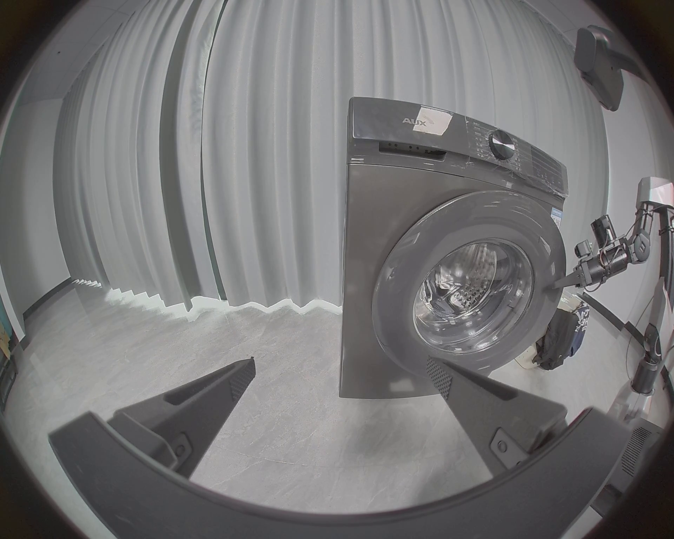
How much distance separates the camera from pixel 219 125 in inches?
25.60

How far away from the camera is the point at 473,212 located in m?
0.272

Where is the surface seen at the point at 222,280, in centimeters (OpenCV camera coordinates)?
(-66.6, 7.1, 96.5)

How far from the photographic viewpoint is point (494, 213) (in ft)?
0.873

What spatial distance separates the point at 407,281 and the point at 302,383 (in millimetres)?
582

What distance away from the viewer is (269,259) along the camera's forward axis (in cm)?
96.6

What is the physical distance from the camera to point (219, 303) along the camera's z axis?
41.49 inches

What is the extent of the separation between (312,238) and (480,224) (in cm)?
76.8

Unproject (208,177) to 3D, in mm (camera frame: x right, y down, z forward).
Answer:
(-635, -452, 732)

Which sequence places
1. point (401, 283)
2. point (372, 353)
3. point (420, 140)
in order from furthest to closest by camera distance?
point (372, 353), point (401, 283), point (420, 140)

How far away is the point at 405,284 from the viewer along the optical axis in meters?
0.339

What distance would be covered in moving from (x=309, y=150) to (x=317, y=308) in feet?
2.842

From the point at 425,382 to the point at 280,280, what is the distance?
882mm

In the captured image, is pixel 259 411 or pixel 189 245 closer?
pixel 259 411

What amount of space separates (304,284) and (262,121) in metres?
0.873

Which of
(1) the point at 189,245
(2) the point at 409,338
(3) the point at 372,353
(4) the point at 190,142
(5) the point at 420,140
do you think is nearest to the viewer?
(5) the point at 420,140

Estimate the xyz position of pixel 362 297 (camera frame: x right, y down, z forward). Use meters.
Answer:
(0.055, 0.062, 0.383)

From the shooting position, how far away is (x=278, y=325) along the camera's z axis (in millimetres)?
935

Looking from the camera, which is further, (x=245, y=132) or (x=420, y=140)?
(x=245, y=132)

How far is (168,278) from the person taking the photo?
82.5 cm

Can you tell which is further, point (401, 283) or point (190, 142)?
point (190, 142)

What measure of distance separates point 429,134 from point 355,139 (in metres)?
0.127

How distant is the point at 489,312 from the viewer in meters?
0.404
